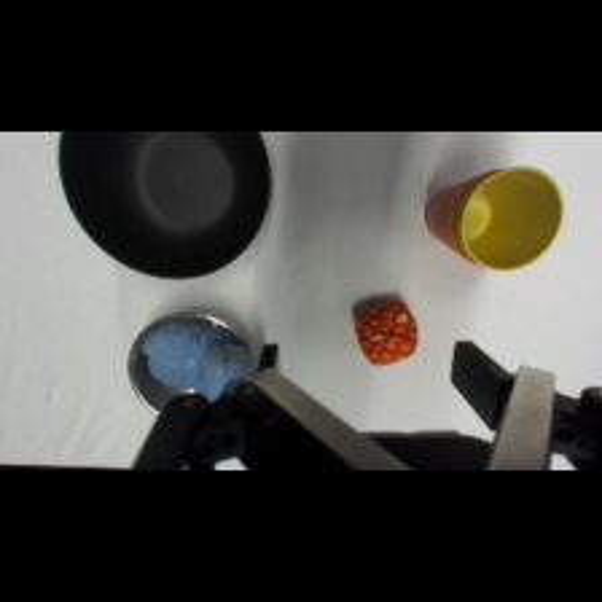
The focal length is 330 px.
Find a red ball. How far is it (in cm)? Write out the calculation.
Pixel: (385, 331)
Opposite edges: (374, 306), (402, 361)
Apparent span = sqrt((402 - 374)^2 + (361 - 306)^2) = 62 px
Physical span ≈ 6.3 cm
Depth = focal length * physical span / apparent span = 330 * 6.3 / 62 = 33.5 cm
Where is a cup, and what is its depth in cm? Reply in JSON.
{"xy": [498, 219], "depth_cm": 31.4}
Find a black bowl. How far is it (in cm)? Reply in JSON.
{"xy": [165, 200], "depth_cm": 33.3}
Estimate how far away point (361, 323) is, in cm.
33.1
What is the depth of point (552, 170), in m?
0.338
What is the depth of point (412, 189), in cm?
33.9
